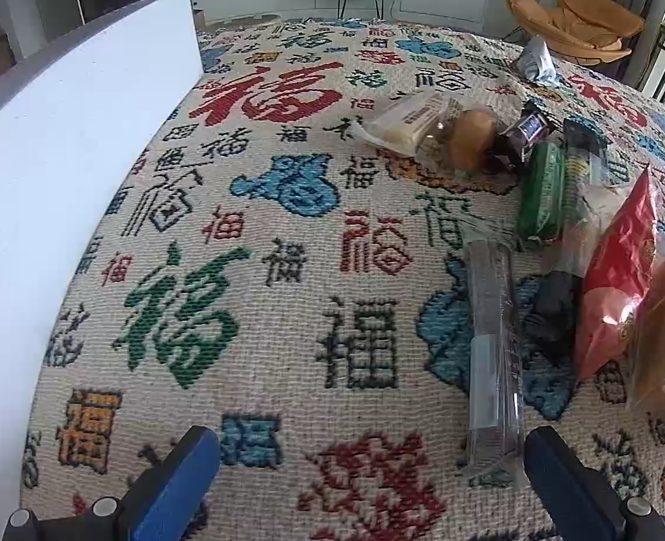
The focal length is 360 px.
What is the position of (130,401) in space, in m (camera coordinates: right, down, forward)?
(-0.083, 0.049, 0.123)

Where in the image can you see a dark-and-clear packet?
[587,158]

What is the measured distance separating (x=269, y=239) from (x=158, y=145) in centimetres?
14.1

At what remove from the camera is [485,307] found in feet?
0.44

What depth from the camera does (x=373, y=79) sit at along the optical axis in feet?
0.92

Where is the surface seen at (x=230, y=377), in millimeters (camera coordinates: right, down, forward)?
(-39, 39, 128)

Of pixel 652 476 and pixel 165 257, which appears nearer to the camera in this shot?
pixel 652 476

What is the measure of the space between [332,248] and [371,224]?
2.4 centimetres

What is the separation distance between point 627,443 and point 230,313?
17.9 cm

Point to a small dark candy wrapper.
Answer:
[525, 135]

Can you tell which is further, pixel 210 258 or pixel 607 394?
pixel 210 258

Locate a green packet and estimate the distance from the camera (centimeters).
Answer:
(540, 193), 15.6 centimeters

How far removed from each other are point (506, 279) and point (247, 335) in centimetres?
11.2

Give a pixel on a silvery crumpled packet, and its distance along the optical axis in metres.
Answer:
[537,62], 0.286 metres

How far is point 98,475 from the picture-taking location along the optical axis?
0.10 meters

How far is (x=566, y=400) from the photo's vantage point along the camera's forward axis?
0.375ft

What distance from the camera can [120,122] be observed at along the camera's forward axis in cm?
19.3

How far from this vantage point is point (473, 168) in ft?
0.63

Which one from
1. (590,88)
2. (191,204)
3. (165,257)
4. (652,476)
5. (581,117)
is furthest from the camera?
(590,88)

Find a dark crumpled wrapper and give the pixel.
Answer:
(555, 316)

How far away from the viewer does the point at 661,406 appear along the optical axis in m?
0.09

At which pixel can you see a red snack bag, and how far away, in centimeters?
[619, 275], 10.9 centimeters

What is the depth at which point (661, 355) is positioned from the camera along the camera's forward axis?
0.09 metres
